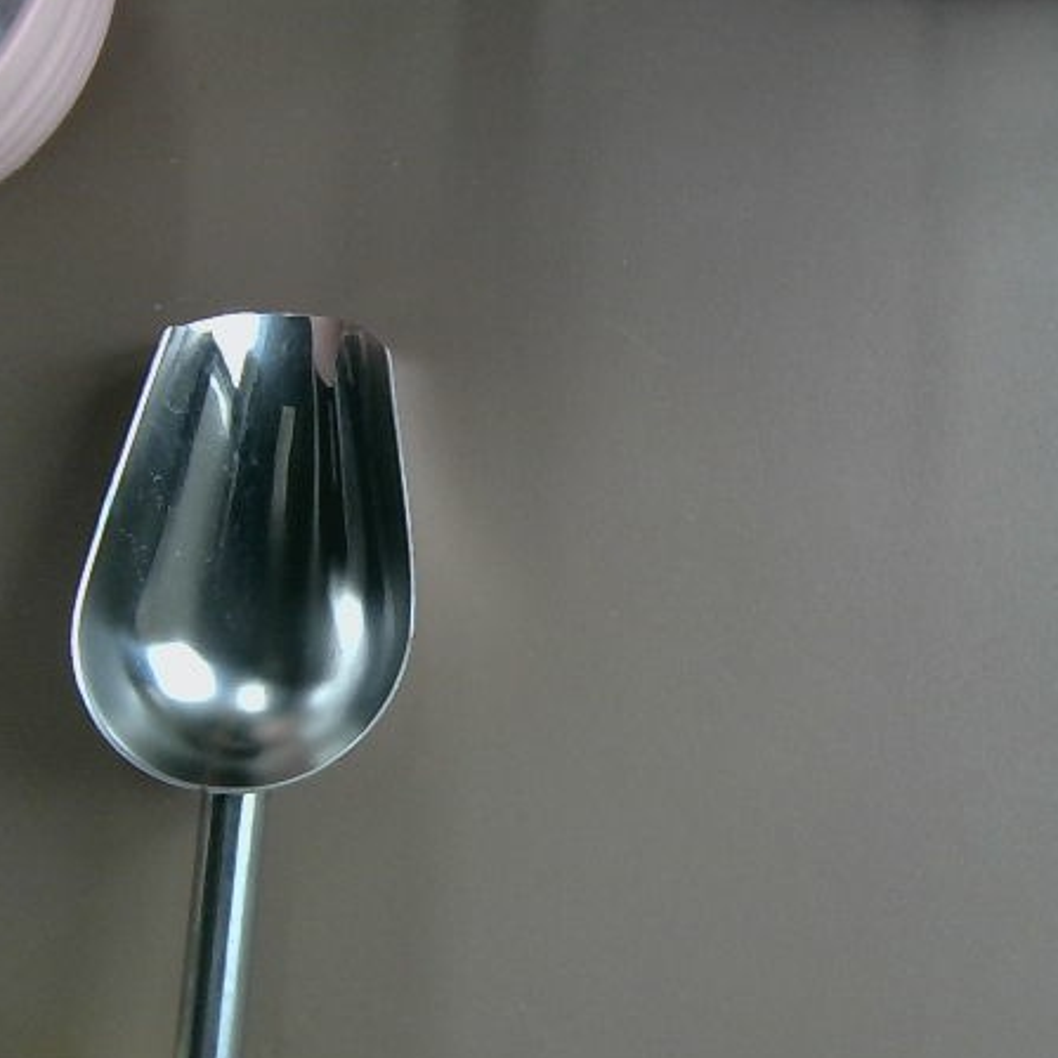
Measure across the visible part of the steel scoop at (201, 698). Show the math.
Actual size ≈ 8.5 cm
Endpoints: (73, 661), (354, 743)
Size in pixels = √((354 - 73)² + (743 - 661)²) = 293 px
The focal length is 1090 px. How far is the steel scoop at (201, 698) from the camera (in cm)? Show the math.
Depth = focal length · actual size / size in pixels = 1090 · 8.5 / 293 = 31.6 cm
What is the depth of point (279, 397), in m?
0.343
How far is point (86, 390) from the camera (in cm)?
35.7
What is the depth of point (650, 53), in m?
0.356
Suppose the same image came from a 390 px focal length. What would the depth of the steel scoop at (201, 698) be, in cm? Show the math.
Depth = focal length · actual size / size in pixels = 390 · 8.5 / 293 = 11.3 cm
